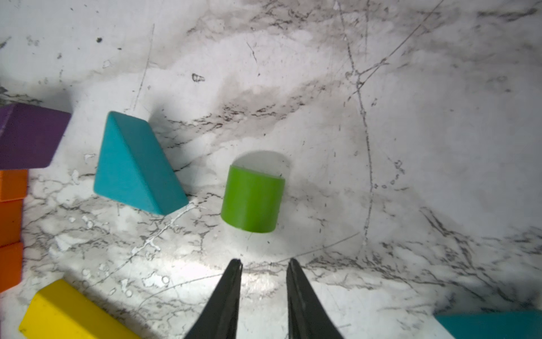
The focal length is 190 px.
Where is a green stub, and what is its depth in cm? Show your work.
Pixel: (253, 195)
Edges: (245, 230), (258, 172)
Apparent size = sqrt((258 - 245)^2 + (230 - 172)^2) = 59 px
Actual size ≈ 3.0 cm
Distance = focal length * actual size / apparent size = 190 * 3.0 / 59 = 9.7 cm
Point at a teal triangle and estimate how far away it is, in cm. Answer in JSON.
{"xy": [136, 179], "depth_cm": 9.6}
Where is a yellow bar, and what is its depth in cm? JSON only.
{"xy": [63, 315], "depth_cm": 12.0}
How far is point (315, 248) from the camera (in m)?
0.118
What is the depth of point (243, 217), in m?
0.103
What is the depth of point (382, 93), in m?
0.112
